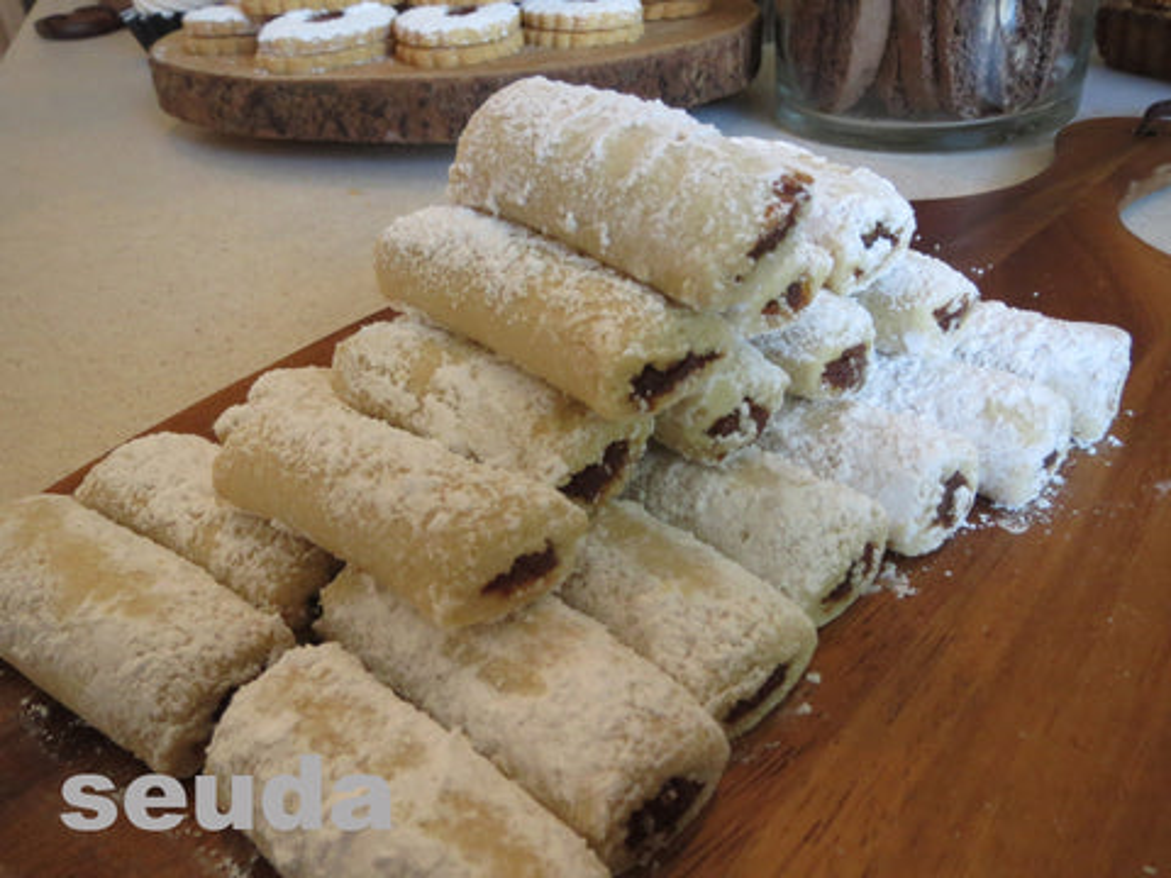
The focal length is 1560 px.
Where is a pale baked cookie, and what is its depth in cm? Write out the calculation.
Location: (398, 501)
Edges: (218, 428), (559, 579)
Apparent size = √((559 - 218)² + (579 - 428)²) = 373 px
Real size ≈ 6.8 cm
Distance = focal length × real size / apparent size = 1560 × 6.8 / 373 = 28.4 cm
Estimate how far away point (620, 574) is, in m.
0.301
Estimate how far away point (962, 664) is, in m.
0.305
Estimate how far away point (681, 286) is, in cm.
28.4
